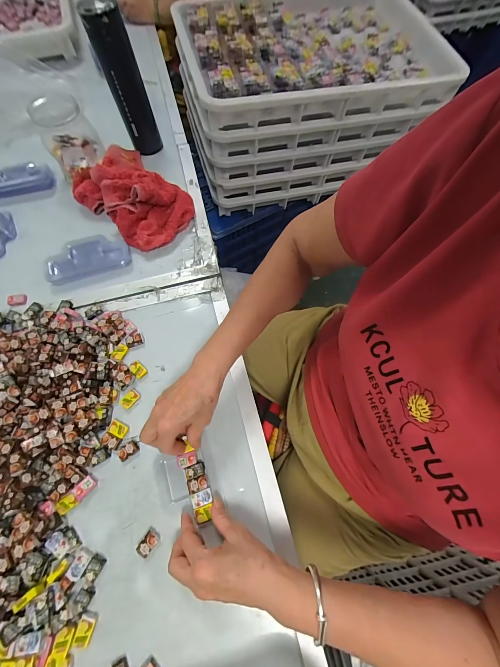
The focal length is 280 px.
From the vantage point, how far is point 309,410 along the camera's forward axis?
1.372 ft

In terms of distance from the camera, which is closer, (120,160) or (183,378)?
(183,378)

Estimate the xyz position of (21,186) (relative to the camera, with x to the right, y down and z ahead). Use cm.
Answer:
(-45.1, -29.0, 55.7)

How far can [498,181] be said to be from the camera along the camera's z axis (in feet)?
0.53

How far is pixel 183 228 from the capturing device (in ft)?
1.75

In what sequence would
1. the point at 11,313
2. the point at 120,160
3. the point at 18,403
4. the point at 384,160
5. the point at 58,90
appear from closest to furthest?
1. the point at 384,160
2. the point at 18,403
3. the point at 11,313
4. the point at 120,160
5. the point at 58,90

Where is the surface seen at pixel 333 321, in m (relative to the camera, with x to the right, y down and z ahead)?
(0.138, -0.020, 0.465)

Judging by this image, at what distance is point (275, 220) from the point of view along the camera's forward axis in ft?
2.95

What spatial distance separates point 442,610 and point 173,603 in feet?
0.92

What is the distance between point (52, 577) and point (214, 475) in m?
0.21

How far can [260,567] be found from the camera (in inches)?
11.04

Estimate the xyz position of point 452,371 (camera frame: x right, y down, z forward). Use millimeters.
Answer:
(146, 28, 203)

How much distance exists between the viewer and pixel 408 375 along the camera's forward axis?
9.25 inches

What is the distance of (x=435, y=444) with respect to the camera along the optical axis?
8.53 inches

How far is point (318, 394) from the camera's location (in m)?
0.40

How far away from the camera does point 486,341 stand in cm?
18.0

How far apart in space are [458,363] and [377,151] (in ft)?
2.54

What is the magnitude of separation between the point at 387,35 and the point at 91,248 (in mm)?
962

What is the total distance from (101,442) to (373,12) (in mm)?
1269

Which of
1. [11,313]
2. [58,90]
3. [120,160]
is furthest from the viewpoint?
[58,90]

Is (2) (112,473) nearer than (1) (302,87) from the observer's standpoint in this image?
Yes

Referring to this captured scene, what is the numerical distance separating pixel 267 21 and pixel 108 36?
47.0 centimetres
